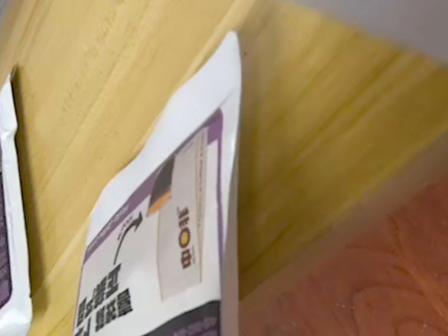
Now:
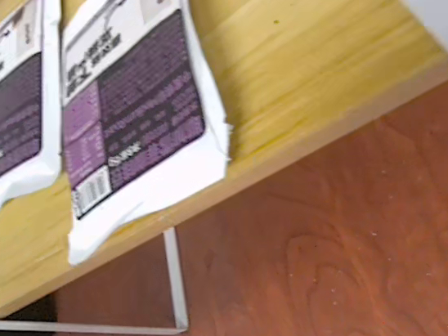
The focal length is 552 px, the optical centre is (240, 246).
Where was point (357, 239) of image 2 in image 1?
[437, 280]
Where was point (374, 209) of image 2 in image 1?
out of view
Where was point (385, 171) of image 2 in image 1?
out of view
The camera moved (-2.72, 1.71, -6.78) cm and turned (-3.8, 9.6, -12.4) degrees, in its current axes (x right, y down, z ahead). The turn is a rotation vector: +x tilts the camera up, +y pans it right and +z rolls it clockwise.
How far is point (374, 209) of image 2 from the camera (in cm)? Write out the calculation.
In image 1: out of view, so can't triangulate
Depth by eye ≈ 34.3 cm
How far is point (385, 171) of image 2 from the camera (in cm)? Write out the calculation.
In image 1: out of view, so can't triangulate
Depth by eye ≈ 34.2 cm
